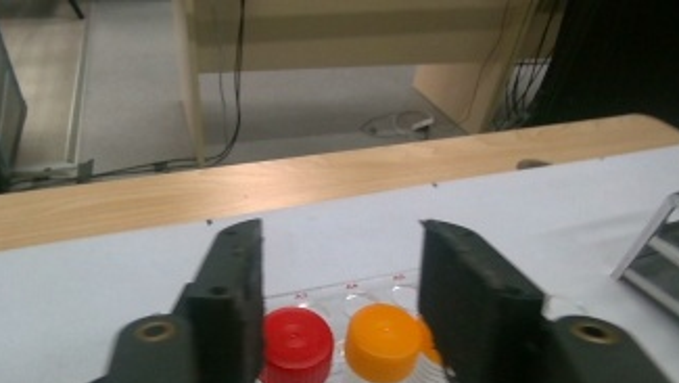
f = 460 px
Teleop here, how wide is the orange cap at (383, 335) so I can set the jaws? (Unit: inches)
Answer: 0.8 in.
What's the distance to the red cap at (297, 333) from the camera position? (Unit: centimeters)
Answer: 11.5 cm.
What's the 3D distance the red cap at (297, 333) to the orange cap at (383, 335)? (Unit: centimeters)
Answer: 2.6 cm.
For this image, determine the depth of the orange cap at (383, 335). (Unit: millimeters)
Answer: 125 mm.
